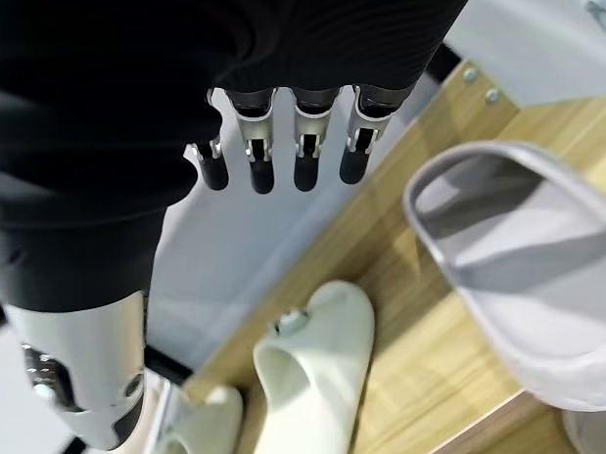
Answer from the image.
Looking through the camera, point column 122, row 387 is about 77 mm away.
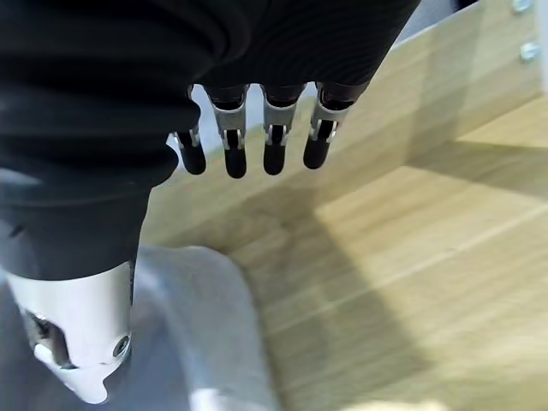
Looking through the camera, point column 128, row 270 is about 71 mm away.
